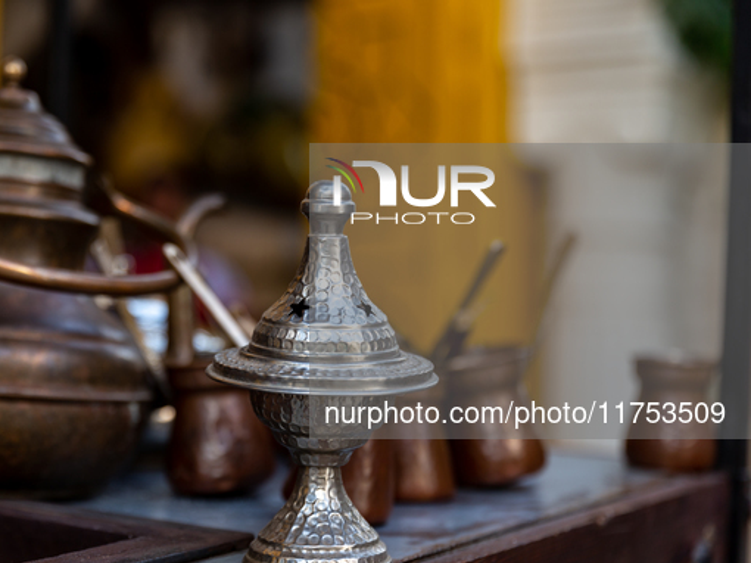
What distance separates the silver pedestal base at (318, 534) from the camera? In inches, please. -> That's 31.6 in.
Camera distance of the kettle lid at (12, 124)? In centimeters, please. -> The camera is 100.4 cm from the kettle lid at (12, 124).
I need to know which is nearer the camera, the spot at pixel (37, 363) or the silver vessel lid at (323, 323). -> The silver vessel lid at (323, 323), it seems.
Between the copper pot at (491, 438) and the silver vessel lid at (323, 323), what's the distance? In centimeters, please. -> My estimate is 33.5 cm.
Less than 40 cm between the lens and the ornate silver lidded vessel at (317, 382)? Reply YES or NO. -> NO
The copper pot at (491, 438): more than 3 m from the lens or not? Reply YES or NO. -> NO
